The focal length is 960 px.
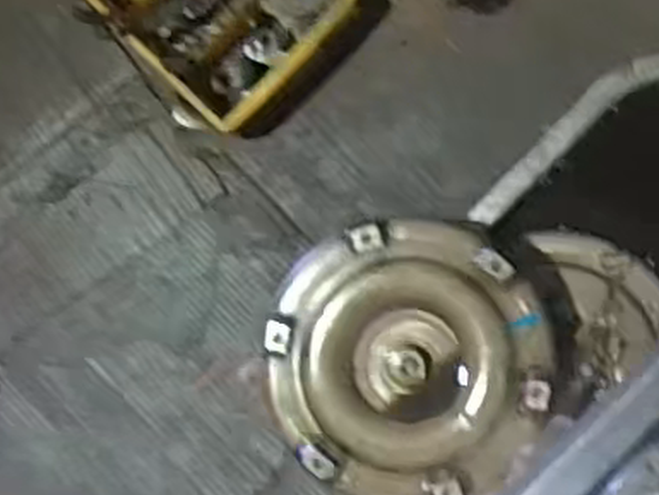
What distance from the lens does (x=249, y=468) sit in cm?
107.5

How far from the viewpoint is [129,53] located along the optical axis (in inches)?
44.71

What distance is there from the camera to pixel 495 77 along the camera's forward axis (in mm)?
1062

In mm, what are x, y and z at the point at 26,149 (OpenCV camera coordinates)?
(-348, -113, 1192)

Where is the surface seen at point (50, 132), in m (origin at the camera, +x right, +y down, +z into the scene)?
(-0.318, -0.133, 1.182)

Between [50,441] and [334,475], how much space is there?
443mm

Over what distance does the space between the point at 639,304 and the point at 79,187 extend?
643mm

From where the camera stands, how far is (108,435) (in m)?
1.124

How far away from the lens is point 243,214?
1103mm

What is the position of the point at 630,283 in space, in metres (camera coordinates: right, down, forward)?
(0.289, 0.034, 0.889)

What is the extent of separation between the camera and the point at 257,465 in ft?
3.520

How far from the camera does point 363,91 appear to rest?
1.061m

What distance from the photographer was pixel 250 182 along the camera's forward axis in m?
1.112

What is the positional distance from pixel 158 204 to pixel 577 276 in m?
0.489

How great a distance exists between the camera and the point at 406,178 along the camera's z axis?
3.444 ft
